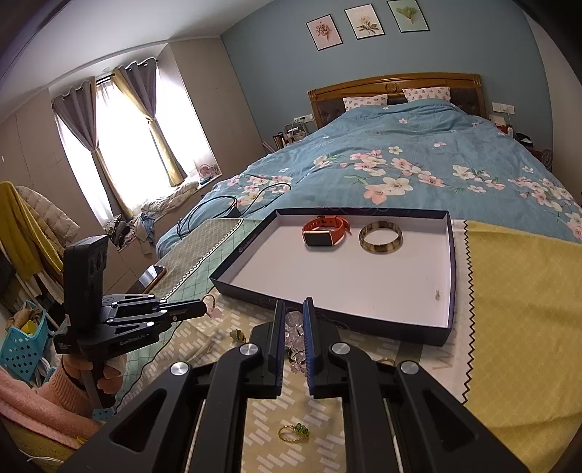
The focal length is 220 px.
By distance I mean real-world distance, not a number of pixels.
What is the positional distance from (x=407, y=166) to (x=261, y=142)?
261.8 cm

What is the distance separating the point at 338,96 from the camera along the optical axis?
183.7 centimetres

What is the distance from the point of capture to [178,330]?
27.4cm

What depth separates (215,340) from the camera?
247 millimetres

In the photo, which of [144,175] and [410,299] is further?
[144,175]

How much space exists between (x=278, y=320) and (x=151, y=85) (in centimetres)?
300.3

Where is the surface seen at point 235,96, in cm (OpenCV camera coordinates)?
(-73.8, -202.2, 232.8)

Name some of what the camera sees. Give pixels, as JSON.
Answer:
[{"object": "gold-and-green ring", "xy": [295, 433]}, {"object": "clear crystal bracelet", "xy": [294, 327]}]

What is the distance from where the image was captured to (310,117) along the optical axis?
7.340ft

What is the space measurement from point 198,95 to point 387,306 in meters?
2.791

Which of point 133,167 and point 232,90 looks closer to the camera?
point 133,167

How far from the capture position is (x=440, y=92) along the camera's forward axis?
1.182 meters

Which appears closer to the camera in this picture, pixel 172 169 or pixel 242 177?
pixel 242 177

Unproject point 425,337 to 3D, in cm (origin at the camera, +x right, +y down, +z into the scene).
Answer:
(11.5, 7.4, 15.9)

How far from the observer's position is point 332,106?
1931 millimetres

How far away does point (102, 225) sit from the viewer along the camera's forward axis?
1.574m

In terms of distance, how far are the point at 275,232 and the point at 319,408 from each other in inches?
12.08

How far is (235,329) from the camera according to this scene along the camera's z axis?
0.254 meters
